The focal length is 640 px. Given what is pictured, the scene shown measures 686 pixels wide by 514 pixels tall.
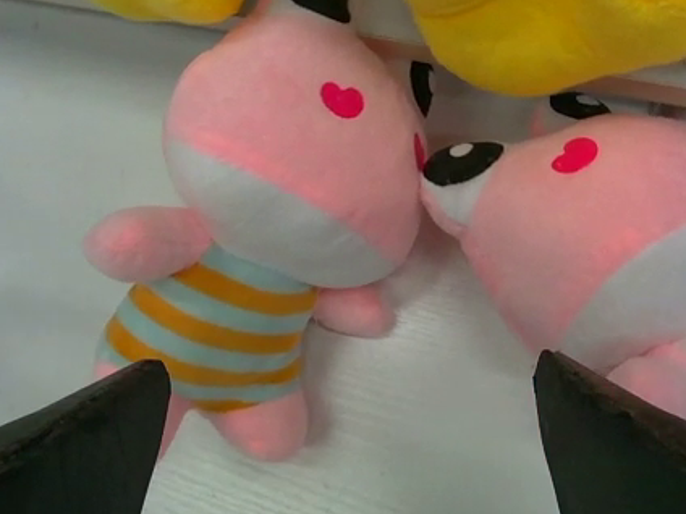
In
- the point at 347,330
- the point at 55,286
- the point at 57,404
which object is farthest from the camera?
the point at 55,286

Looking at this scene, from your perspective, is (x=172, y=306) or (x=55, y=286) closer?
(x=172, y=306)

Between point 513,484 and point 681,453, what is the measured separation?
0.202 meters

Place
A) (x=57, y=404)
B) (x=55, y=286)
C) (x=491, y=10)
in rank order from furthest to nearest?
(x=55, y=286) > (x=491, y=10) > (x=57, y=404)

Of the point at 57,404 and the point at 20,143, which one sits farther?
the point at 20,143

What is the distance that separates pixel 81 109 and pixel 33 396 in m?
0.160

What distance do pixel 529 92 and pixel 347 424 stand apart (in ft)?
0.547

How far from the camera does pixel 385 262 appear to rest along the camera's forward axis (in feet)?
0.835

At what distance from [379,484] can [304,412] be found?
0.047 meters

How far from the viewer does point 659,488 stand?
0.271 feet

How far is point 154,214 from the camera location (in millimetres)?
225

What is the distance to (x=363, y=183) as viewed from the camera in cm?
22.2

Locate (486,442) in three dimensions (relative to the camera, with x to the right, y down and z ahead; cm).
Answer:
(6.3, 8.2, 27.6)

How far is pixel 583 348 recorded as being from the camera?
201 millimetres

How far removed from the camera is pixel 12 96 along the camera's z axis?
0.381 m

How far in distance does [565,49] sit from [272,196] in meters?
0.101

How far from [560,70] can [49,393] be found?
0.293 meters

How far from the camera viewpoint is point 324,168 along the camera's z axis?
0.216 m

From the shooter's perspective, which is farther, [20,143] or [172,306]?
[20,143]

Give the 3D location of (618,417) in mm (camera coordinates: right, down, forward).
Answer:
(44, 25, 98)

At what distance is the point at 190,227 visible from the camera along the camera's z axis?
0.233 metres

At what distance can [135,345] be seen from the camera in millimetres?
244

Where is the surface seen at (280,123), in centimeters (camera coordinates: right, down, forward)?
(-2.0, -4.4, 21.4)
